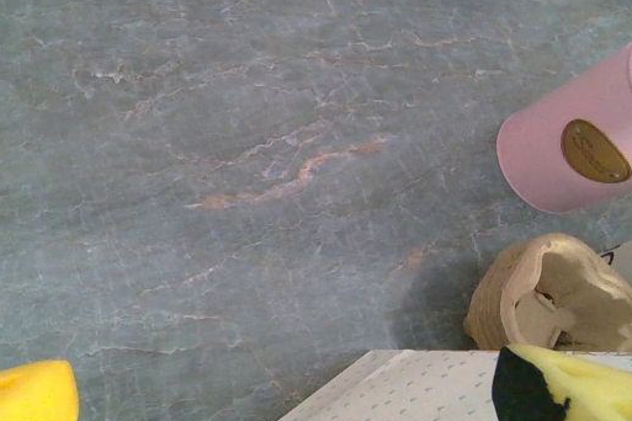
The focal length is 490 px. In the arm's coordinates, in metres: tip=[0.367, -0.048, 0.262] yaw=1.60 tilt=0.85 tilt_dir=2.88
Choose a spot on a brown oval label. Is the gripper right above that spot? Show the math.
Brown oval label: at (591, 154)
Spot straight below the gripper: (169, 370)
Offset right in the picture: about 0.293 m
Offset up in the picture: about 0.151 m
Picture right, in the arm's axes = (cos(yaw), sin(yaw)) = (cos(1.60), sin(1.60)) = (-0.029, 1.000)
Picture up, in the arm's axes = (-sin(yaw), cos(yaw)) = (-1.000, -0.029)
Move = offset right * picture right + offset up * picture up = 0.293 * (-0.029, 1.000) + 0.151 * (-1.000, -0.029) = (-0.159, 0.289) m
Target = tip + move = (0.367, -0.048) + (-0.159, 0.289) = (0.208, 0.241) m
Distance to move = sqrt((-0.159)^2 + 0.289^2) = 0.330 m
Lined up (within 0.02 m)? 0.330 >= 0.02, so no
